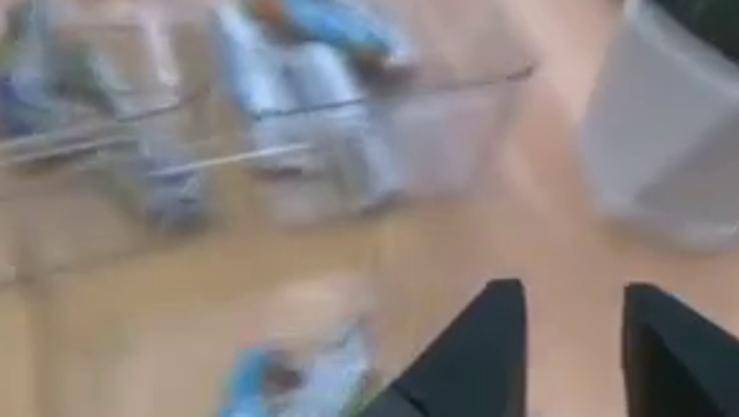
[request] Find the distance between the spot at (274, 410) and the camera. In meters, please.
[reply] 0.390 m
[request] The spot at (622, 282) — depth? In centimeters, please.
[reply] 46.8 cm
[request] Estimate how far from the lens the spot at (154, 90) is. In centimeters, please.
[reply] 54.4 cm
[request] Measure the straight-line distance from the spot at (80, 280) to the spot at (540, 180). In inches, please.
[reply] 10.5 in
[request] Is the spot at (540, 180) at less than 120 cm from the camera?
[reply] yes
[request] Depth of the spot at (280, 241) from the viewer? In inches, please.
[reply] 18.8 in
